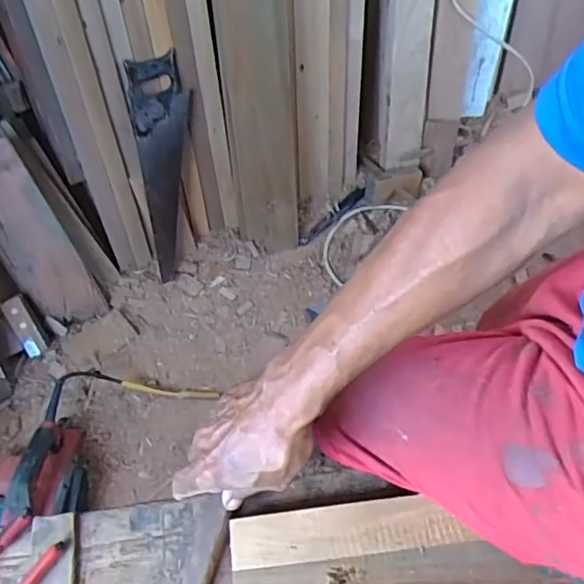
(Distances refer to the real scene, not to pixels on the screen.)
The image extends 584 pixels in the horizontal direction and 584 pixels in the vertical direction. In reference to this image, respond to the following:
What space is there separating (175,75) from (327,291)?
53.0 cm

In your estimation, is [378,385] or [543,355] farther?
[378,385]

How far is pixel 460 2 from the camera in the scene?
130.0 centimetres

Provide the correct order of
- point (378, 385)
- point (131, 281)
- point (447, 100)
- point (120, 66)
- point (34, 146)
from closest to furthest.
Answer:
point (378, 385) < point (120, 66) < point (34, 146) < point (131, 281) < point (447, 100)

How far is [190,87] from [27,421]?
67.9 cm

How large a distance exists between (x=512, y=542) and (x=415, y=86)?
107.4cm

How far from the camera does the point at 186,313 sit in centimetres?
124.0

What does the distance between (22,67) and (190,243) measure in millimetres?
455

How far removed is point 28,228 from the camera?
111.6 centimetres

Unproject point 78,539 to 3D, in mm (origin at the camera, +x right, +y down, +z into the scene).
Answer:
(-180, 209, 499)

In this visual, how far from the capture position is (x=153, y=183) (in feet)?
3.778

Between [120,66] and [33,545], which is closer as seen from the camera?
[33,545]

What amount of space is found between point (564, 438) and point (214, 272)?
96.2 cm

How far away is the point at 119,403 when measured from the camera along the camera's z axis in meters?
1.130

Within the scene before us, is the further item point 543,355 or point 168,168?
point 168,168

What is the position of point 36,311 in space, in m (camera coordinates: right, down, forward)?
(-0.496, 0.039, 1.146)

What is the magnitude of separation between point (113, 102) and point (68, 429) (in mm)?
592

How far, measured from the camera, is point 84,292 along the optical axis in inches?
46.94

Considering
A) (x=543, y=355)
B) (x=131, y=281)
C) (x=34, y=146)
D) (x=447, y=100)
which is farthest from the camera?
(x=447, y=100)

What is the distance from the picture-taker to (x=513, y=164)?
12.73 inches

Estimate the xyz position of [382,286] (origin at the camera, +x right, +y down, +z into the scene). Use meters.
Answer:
(0.058, -0.004, 0.376)

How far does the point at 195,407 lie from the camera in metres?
1.158

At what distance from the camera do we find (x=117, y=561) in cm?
49.4
